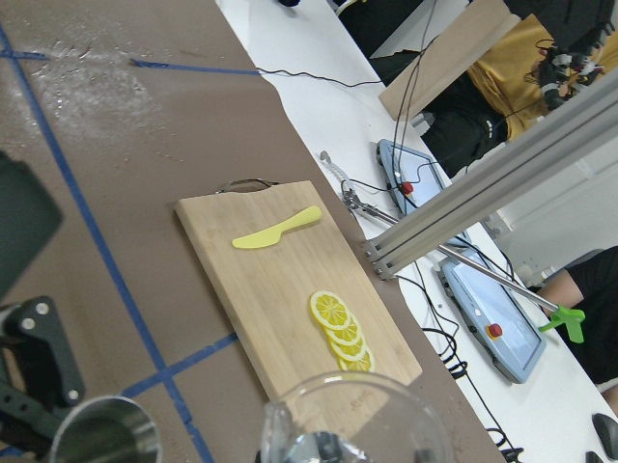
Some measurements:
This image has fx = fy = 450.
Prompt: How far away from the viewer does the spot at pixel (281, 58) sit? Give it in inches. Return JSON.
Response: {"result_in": 43.2}

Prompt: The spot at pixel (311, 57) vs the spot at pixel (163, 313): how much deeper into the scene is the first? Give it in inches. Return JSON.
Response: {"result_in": 29.4}

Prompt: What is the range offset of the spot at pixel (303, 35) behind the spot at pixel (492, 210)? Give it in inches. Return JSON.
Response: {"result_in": 26.5}

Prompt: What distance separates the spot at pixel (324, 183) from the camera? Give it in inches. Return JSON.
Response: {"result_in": 29.2}

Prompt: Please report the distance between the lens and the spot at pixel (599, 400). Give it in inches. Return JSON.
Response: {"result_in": 46.0}

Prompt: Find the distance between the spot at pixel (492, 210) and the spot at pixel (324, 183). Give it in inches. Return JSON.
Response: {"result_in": 10.8}

